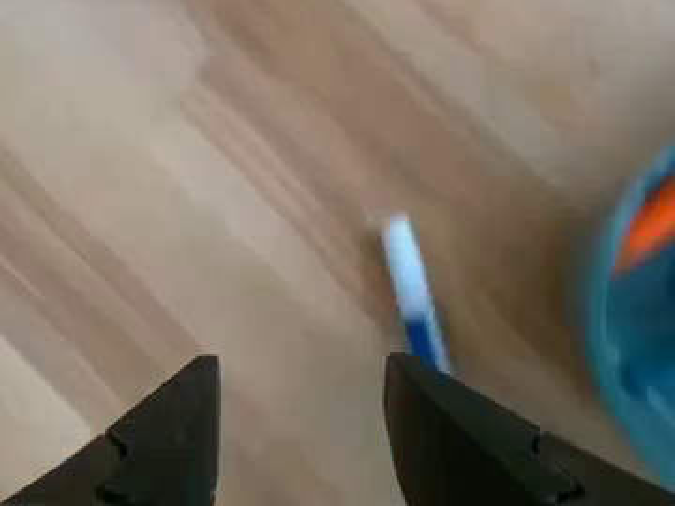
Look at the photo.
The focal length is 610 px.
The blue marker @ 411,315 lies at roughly 8 inches from the camera.
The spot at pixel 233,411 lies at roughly 8 inches from the camera.
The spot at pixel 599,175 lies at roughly 7 inches from the camera.
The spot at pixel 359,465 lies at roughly 8 inches from the camera.
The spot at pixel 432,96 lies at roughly 8 inches from the camera.
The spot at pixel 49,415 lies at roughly 8 inches from the camera.
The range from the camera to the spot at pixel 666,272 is 7 inches.
